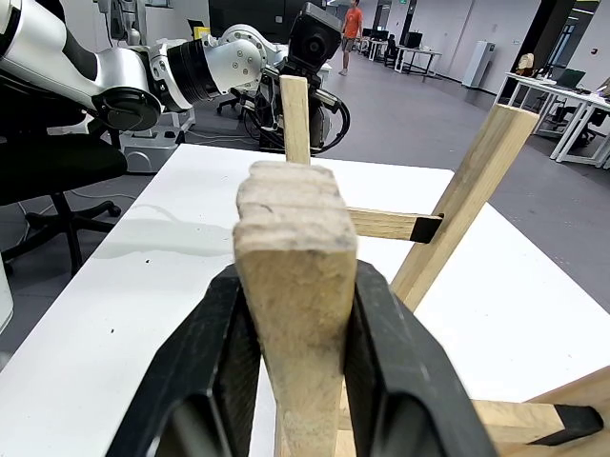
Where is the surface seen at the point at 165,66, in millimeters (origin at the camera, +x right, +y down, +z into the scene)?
(-155, -206, 330)

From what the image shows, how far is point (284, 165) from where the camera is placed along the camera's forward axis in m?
0.08

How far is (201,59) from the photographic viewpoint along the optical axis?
0.33 m

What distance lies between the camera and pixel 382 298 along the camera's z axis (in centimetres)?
6.8

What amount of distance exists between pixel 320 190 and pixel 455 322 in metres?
0.33

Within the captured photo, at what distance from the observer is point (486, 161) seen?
0.15m

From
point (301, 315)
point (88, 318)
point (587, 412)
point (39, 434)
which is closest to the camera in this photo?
point (301, 315)

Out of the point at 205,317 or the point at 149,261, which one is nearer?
the point at 205,317

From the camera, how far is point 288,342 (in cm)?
6.9

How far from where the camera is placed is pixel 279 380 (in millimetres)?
81

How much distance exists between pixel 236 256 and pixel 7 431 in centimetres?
29.6

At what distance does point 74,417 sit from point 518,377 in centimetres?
39.9

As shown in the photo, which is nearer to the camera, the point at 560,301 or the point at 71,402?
the point at 71,402

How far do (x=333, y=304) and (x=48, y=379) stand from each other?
0.31 m

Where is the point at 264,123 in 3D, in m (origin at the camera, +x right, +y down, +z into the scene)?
(-0.045, -0.148, 0.348)

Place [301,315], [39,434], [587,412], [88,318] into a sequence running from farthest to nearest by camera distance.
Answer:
1. [88,318]
2. [39,434]
3. [587,412]
4. [301,315]

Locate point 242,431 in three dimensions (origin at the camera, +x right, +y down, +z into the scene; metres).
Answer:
(-0.014, 0.043, 0.067)

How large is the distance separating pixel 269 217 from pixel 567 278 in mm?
531

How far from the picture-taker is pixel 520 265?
433mm

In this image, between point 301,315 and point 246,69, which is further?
point 246,69

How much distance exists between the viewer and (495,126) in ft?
0.47

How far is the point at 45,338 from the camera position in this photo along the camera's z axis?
275 millimetres

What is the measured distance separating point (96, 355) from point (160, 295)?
82 millimetres
